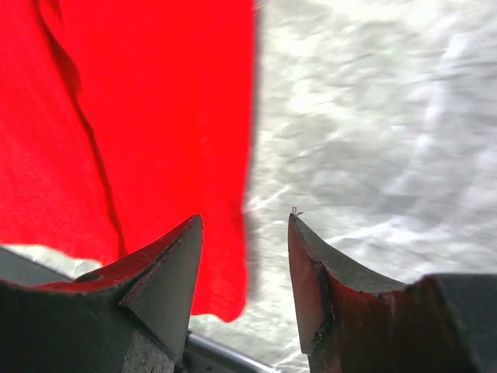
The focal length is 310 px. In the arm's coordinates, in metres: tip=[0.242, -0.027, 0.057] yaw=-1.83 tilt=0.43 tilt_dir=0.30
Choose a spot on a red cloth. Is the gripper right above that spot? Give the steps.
Red cloth: at (126, 95)
Spot straight below the gripper: (265, 177)
Error right in the image ≈ -0.082 m
Error up in the image ≈ 0.048 m
Image right, in the arm's axes = (cos(yaw), sin(yaw)) = (cos(-1.83), sin(-1.83)) = (-0.256, -0.967)
Image up, in the arm's axes = (-sin(yaw), cos(yaw)) = (0.967, -0.256)
Move = error right × image right + error up × image up = -0.082 × (-0.256, -0.967) + 0.048 × (0.967, -0.256) = (0.067, 0.067) m
Target = tip + move = (0.242, -0.027) + (0.067, 0.067) = (0.309, 0.040) m
Length of the move = √(0.067² + 0.067²) = 0.095 m
Lined up (within 0.02 m)? 0.095 ≥ 0.02, so no
